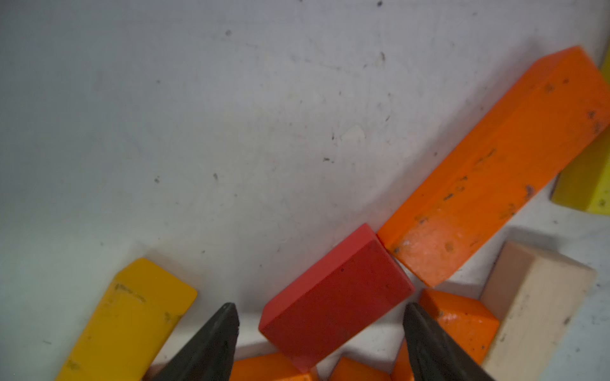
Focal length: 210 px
Q: How far back from the lens is pixel (289, 342), in centimeters? Reply in plain English.
A: About 9.2 cm from the camera.
Q: Report the depth value at pixel (81, 193). Give it in centimeters. Reply in plain English.
A: Maybe 8.6 cm.
Q: Can you measure pixel (516, 259) to pixel (289, 342), in centimeters? Reply in plain English.
A: The distance is about 10.4 cm.
Q: Say how far pixel (171, 39) is from pixel (81, 193). Give it in centimeters. Reply in plain English.
A: I'd say 6.7 cm.
